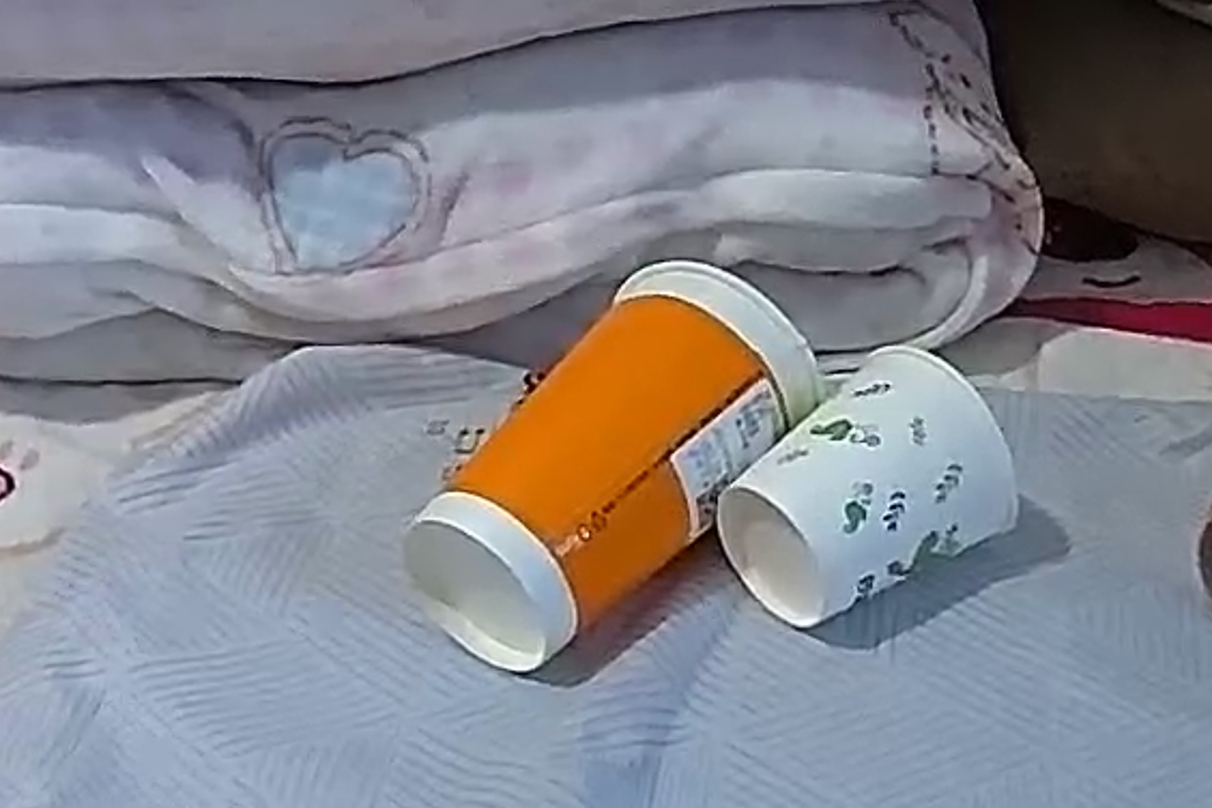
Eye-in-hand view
Suppose the lens faces north horizontally: is the white paper cup at (892,480) more to the east or west of the image centre?
east
If a scanner moves across this frame right to left, which of the orange cup at (607,469) or the white paper cup at (892,480) gets scanned earlier?
the white paper cup
